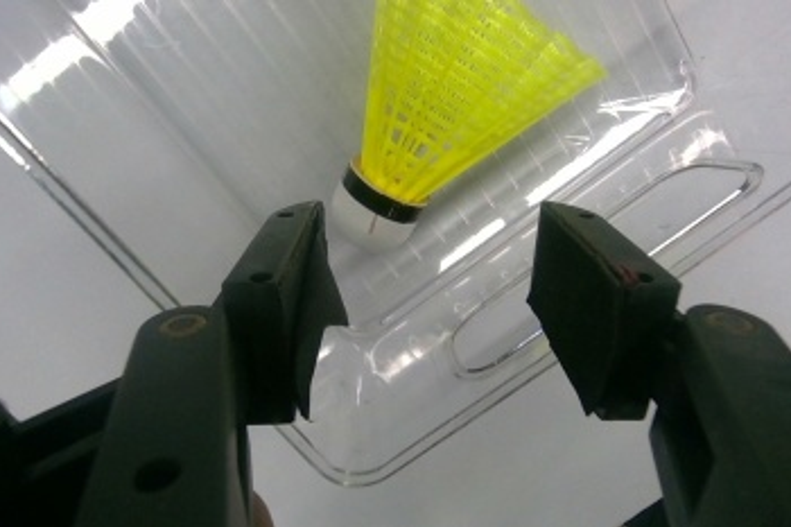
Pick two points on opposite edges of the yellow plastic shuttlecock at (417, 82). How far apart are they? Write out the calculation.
Real span ≈ 4.3 cm
Endpoints: (373, 28), (479, 157)
Span in pixels = √((479 - 373)² + (157 - 28)²) = 167 px
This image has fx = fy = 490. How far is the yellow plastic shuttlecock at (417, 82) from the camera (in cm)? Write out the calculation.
Distance = focal length × real span / span in pixels = 490 × 4.3 / 167 = 12.6 cm
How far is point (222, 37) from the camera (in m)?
0.15
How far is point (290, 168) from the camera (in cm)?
16.2
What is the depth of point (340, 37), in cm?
15.2
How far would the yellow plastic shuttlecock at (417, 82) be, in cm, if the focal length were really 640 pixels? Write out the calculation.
Distance = focal length × real span / span in pixels = 640 × 4.3 / 167 = 16.5 cm
